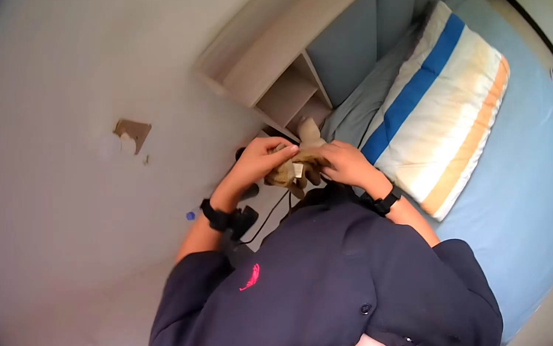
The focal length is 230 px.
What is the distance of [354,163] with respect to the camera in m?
0.429

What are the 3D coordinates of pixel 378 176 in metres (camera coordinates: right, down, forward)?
(0.199, 0.008, 0.414)

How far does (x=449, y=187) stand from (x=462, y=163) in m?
0.108

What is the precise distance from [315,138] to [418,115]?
1.293 feet

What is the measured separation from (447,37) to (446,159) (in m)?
0.503

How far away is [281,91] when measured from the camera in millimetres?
694

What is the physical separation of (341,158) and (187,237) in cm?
33.4

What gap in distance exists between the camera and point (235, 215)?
0.398 m

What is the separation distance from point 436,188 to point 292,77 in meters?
0.633

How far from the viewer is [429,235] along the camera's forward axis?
35.2 centimetres

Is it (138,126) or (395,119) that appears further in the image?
(395,119)

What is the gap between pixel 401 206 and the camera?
0.386 m

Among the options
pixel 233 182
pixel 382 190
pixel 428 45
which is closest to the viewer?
pixel 233 182

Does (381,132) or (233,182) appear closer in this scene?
(233,182)

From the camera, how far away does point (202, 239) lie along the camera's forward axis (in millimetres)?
365

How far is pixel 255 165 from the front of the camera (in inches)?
14.48

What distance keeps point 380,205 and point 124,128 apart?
0.538 m

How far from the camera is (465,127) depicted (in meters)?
0.618

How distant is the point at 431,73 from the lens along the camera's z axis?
0.649 meters

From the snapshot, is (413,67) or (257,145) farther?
(413,67)

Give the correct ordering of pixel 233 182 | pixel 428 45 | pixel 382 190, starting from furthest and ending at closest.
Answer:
pixel 428 45 → pixel 382 190 → pixel 233 182

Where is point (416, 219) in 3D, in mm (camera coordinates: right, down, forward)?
(267, 90, 370)

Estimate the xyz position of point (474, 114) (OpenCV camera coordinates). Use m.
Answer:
(0.745, -0.227, 0.595)
